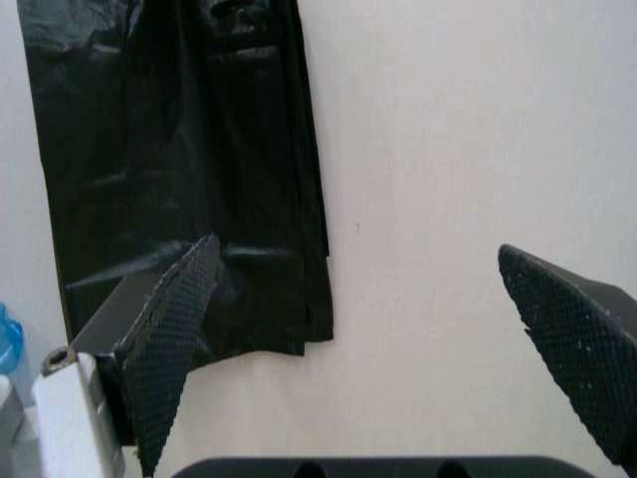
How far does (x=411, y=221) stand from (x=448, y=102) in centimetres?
12.7

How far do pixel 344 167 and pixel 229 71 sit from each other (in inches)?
6.94

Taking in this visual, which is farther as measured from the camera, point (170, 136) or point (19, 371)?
point (19, 371)

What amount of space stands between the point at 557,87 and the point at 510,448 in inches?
16.14

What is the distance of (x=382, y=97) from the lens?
0.43 m

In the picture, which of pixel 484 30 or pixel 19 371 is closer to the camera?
pixel 484 30

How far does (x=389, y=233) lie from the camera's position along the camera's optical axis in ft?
1.53

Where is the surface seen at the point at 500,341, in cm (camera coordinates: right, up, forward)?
(27.8, -11.0, 47.9)

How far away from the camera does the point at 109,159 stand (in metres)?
0.40

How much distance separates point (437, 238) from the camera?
0.46 meters

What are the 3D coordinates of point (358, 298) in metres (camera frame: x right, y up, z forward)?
(0.068, -0.063, 0.493)

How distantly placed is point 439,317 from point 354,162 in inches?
8.45

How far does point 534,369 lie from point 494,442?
113mm

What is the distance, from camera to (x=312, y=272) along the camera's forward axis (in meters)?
0.48

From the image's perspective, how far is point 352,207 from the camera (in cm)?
46.4

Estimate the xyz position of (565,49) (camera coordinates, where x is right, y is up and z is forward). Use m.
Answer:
(0.307, 0.176, 0.388)

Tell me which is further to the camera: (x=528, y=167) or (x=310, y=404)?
(x=310, y=404)

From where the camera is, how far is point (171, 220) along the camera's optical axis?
0.44 m

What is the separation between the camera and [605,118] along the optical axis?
39.8cm

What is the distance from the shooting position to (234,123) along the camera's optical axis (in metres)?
0.41

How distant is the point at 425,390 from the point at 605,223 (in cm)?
30.1
